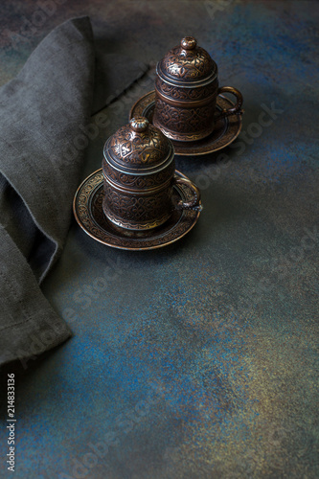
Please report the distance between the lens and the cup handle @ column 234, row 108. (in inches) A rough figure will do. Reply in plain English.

The z-distance from the camera to the cup handle @ column 234, row 108 is 33 inches.

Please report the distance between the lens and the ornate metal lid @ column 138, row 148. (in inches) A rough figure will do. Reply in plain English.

The z-distance from the camera to the ornate metal lid @ column 138, row 148 is 28 inches.

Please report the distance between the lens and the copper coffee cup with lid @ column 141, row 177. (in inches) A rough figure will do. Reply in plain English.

The z-distance from the camera to the copper coffee cup with lid @ column 141, row 177 is 28 inches.

